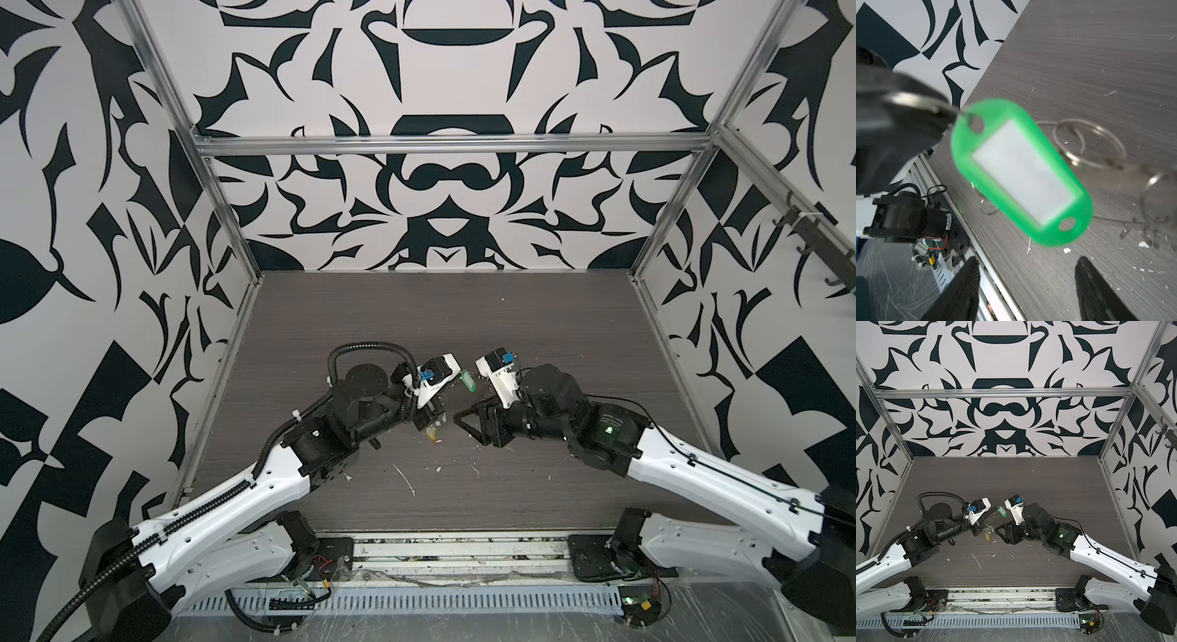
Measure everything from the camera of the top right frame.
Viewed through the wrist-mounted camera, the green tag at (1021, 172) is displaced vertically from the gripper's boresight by 2.5 inches up.
